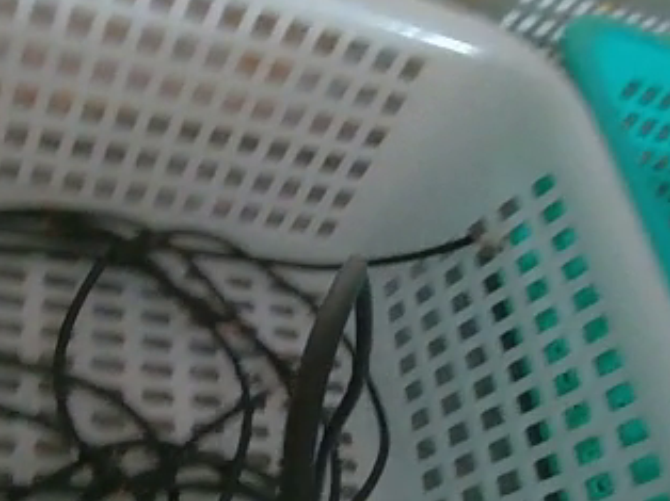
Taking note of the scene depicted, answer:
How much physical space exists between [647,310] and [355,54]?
0.115 m

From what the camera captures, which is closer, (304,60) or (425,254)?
(304,60)

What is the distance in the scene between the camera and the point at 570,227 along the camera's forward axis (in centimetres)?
25.8

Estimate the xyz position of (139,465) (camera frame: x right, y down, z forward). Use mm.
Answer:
(-57, 62, 239)

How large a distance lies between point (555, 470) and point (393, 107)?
126 millimetres

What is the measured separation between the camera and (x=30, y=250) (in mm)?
260

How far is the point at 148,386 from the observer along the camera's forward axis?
0.257m

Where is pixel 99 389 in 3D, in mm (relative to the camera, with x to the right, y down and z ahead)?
(-70, 41, 244)

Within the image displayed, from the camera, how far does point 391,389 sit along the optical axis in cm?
29.3

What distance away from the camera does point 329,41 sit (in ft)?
0.854

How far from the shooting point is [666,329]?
9.08 inches

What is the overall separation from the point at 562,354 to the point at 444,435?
4.7 cm

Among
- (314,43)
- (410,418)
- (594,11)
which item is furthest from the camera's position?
(594,11)

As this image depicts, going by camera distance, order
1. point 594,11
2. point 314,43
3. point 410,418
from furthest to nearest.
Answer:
point 594,11 > point 410,418 > point 314,43

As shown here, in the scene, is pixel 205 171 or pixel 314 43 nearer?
pixel 314 43

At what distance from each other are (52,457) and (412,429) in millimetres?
117

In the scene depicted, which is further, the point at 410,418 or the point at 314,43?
the point at 410,418

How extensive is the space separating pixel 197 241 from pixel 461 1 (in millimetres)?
155

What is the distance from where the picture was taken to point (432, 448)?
0.273 m

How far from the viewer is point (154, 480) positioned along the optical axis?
0.234m

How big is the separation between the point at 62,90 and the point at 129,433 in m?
0.105

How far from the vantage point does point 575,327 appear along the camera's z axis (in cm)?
24.7

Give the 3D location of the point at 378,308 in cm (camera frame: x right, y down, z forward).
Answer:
(1.6, 2.1, 30.9)
